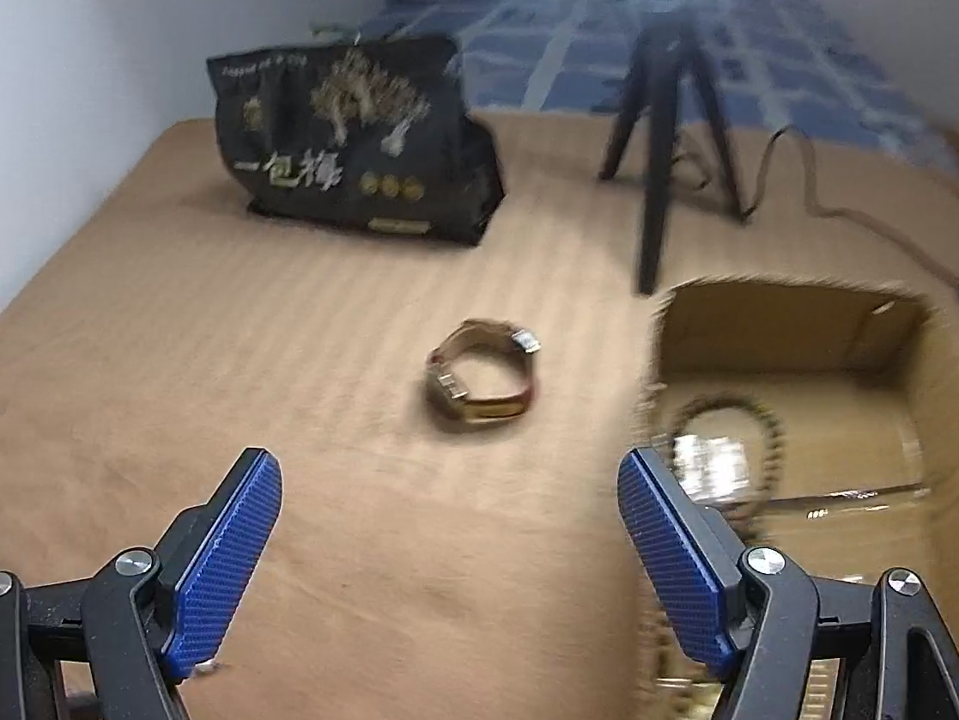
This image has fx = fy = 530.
Please check if the wristwatch's width goes beyond 9.5 cm. Reply YES or NO.
NO.
need distance the wristwatch at (505, 337) to the cardboard box at (868, 384)
Answer in centimetres.
The distance is about 21.4 cm.
